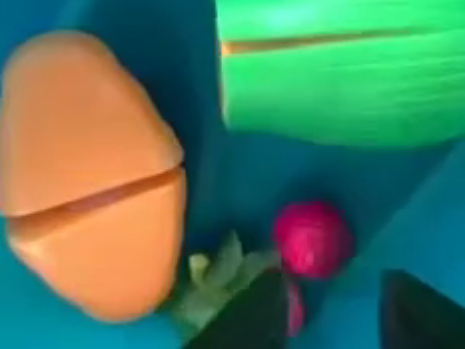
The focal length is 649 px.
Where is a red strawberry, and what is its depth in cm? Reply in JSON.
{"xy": [312, 234], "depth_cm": 18.4}
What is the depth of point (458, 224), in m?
0.175
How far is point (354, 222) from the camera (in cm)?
19.7
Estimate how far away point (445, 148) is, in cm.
18.8
